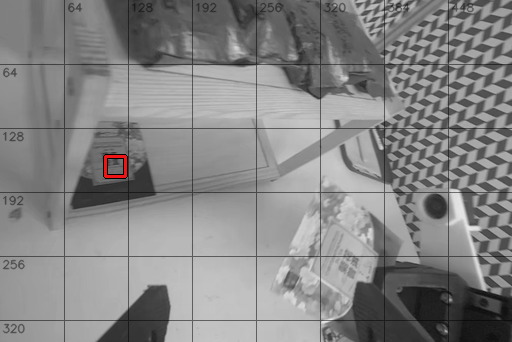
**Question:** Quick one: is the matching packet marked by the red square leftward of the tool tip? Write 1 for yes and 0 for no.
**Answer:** 1

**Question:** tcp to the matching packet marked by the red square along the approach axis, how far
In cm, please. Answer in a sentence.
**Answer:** The forward offset of the matching packet marked by the red square from the gripper's fingertips along the tool axis is 18.5 centimeters.

